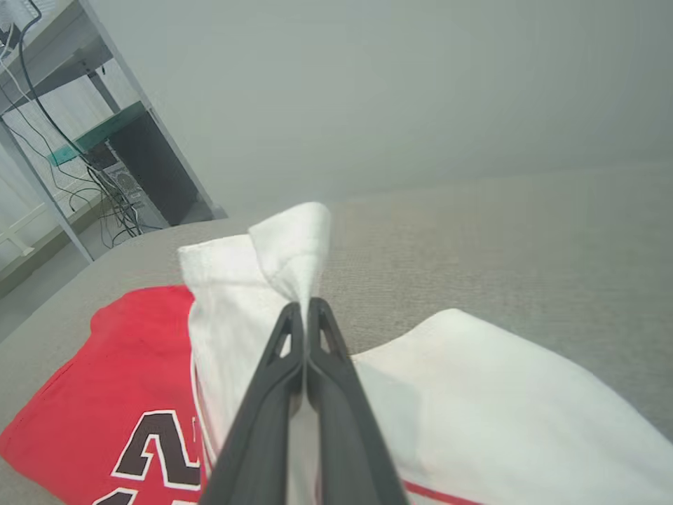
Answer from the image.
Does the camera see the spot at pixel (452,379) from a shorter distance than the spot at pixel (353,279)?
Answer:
yep
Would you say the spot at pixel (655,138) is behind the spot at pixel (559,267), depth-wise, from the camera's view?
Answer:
yep
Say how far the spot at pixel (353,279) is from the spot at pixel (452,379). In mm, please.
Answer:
The distance from the spot at pixel (353,279) to the spot at pixel (452,379) is 116 millimeters.
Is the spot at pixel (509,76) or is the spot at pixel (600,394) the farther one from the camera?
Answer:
Comparing how far the spot at pixel (509,76) and the spot at pixel (600,394) are from the camera, the farther is the spot at pixel (509,76).
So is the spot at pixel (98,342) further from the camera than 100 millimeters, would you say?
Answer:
yep
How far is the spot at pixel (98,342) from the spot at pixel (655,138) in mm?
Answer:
The spot at pixel (655,138) lies at a distance from the spot at pixel (98,342) of about 739 millimeters.
